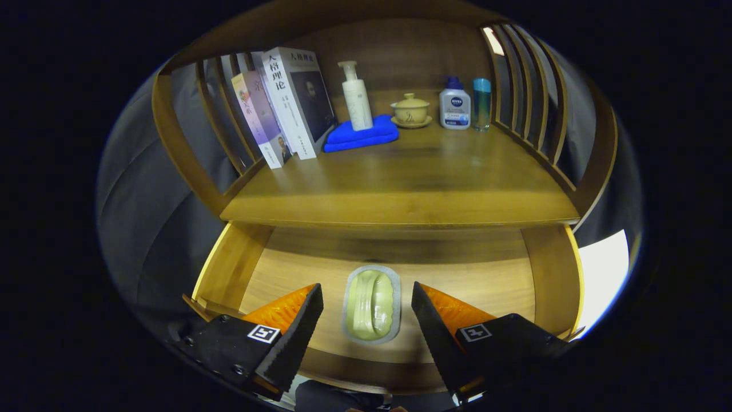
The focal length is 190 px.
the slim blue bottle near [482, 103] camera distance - 253 mm
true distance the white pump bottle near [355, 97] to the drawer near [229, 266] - 411 mm
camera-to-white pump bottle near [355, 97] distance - 284 mm
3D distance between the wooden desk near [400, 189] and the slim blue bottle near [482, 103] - 286 mm
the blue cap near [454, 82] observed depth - 236 mm
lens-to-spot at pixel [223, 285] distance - 216 mm
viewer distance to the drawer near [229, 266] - 239 mm
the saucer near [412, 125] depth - 324 mm
